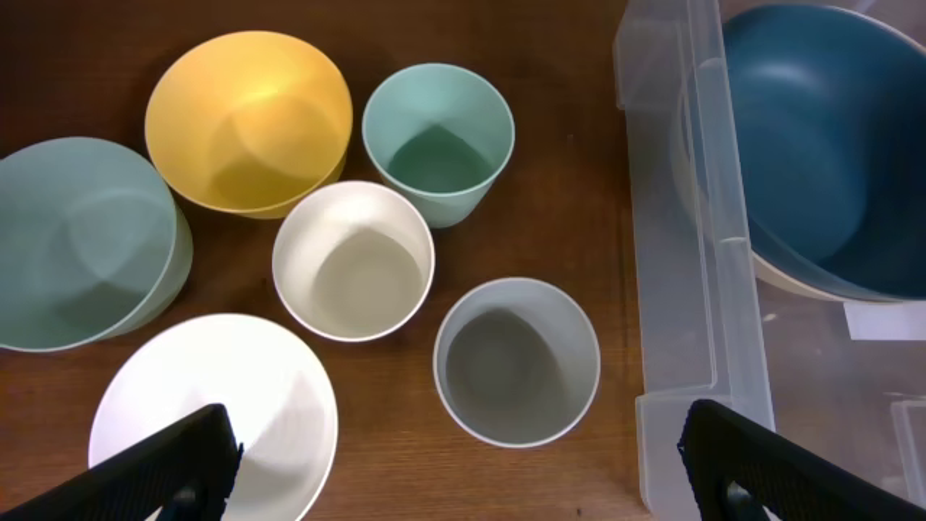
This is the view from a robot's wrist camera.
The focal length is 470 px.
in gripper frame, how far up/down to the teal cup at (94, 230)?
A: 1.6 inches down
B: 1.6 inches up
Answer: A: 1.6 inches down
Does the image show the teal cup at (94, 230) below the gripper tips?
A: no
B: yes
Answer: A: no
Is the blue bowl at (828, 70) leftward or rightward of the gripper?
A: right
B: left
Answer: A: right
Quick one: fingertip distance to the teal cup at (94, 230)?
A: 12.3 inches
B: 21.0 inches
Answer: A: 12.3 inches
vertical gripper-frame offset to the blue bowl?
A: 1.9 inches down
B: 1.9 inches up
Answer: B: 1.9 inches up
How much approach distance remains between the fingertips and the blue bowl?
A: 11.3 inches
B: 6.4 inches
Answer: A: 11.3 inches
